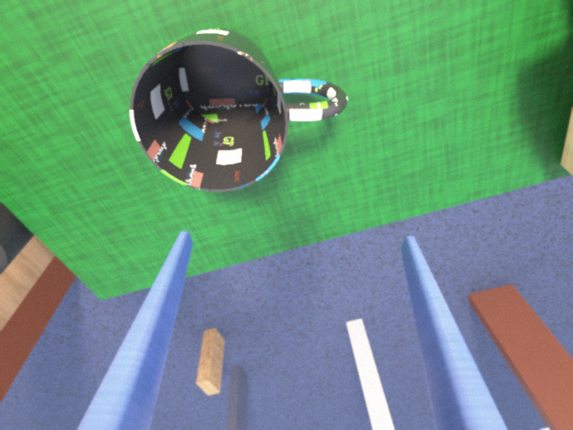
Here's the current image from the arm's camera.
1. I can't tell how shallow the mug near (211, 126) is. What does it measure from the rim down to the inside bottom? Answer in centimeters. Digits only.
9.0
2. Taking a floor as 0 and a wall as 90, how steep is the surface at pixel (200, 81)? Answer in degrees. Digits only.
0
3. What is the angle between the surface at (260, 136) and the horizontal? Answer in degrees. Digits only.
85
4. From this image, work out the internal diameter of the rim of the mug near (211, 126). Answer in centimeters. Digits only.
7.9
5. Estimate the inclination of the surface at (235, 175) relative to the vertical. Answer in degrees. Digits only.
2
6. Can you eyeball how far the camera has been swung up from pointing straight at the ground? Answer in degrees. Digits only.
37
